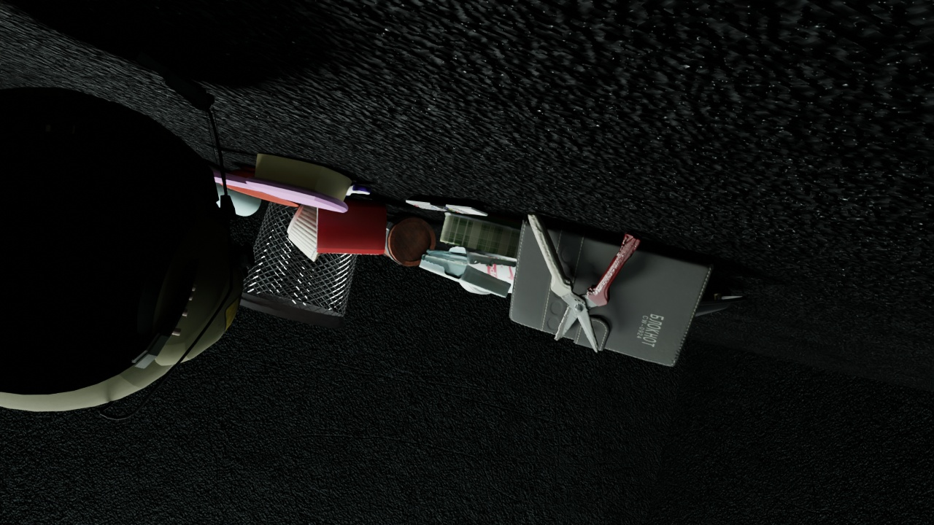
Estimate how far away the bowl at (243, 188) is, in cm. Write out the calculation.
Edges: (215, 177), (297, 204)
Actual size across the view ≈ 13.6 cm
Size in the image = √((297 − 215)² + (204 − 177)²) = 86 px
Focal length ≈ 670 px
Distance from the camera = focal length × actual size ÷ size in the image = 670 × 13.6 ÷ 86 = 106.0 cm
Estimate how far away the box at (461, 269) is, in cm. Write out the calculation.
Edges: (421, 258), (513, 282)
Actual size across the view ≈ 12.5 cm
Size in the image = √((513 − 421)² + (282 − 258)²) = 95 px
Distance from the camera = focal length × actual size ÷ size in the image = 670 × 12.5 ÷ 95 = 88.2 cm
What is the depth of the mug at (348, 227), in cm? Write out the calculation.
Edges: (317, 227), (386, 227)
Actual size across the view ≈ 10.3 cm
Size in the image = 386 − 317 = 69 px
Distance from the camera = focal length × actual size ÷ size in the image = 670 × 10.3 ÷ 69 = 100.0 cm
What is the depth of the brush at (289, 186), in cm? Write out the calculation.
Edges: (227, 172), (346, 196)
Actual size across the view ≈ 15.7 cm
Size in the image = √((346 − 227)² + (196 − 172)²) = 121 px
Distance from the camera = focal length × actual size ÷ size in the image = 670 × 15.7 ÷ 121 = 86.9 cm
